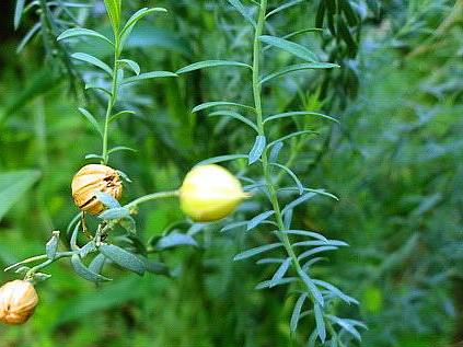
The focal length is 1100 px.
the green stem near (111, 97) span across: 1 mm
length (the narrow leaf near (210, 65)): 10 mm
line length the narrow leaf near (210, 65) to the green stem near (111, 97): 16 mm
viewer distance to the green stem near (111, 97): 163 mm
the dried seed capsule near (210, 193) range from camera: 144 mm
